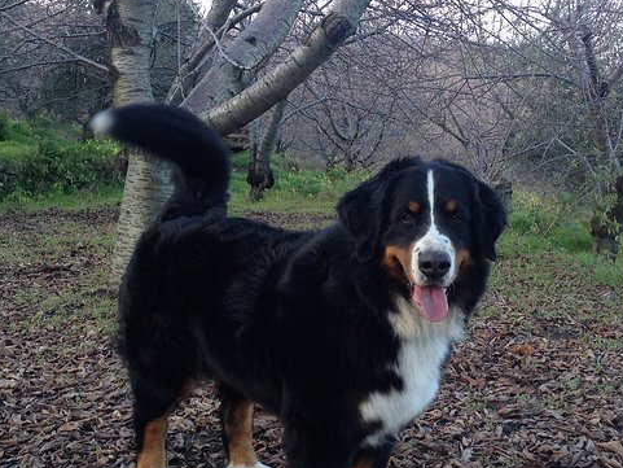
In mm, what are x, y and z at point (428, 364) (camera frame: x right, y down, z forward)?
(473, 529, 2991)

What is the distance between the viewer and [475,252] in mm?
3076

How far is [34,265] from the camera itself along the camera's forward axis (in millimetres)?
9542

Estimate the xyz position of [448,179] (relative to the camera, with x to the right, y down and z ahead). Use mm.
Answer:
(559, -222, 2998)

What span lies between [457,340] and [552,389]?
7.94 ft

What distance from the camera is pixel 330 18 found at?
5808 millimetres

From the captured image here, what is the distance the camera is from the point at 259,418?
473 cm

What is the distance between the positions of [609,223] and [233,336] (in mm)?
8895

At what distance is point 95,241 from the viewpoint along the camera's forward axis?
1135cm

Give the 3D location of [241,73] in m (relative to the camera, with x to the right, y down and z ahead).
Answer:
(-0.61, -1.41, 6.59)

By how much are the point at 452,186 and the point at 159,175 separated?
442 centimetres

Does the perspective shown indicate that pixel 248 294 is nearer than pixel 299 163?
Yes

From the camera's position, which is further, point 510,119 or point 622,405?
point 510,119

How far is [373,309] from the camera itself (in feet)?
9.66

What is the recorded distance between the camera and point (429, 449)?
422cm

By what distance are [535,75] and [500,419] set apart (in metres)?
5.84

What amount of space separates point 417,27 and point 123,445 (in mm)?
4803

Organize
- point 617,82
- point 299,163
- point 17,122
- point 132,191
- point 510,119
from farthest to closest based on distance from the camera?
point 299,163 > point 17,122 > point 510,119 > point 617,82 > point 132,191

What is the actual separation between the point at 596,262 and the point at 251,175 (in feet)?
30.4

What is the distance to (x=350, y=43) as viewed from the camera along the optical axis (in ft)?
25.5

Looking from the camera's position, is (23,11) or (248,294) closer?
(248,294)

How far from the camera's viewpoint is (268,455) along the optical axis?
4196 millimetres

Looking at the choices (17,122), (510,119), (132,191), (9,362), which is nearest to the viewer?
(9,362)
